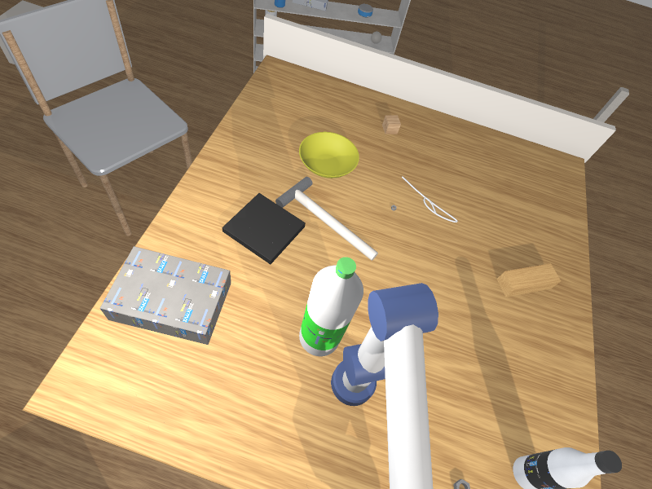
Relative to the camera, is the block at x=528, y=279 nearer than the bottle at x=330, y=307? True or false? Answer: False.
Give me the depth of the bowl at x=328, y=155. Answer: About 1.191 m.
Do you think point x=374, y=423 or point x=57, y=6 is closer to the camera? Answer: Point x=374, y=423.
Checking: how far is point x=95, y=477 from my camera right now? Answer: About 1.507 m.
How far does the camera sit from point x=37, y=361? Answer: About 1.681 m.
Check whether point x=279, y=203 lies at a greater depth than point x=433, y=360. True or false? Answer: True.
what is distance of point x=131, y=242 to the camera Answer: About 2.015 m.
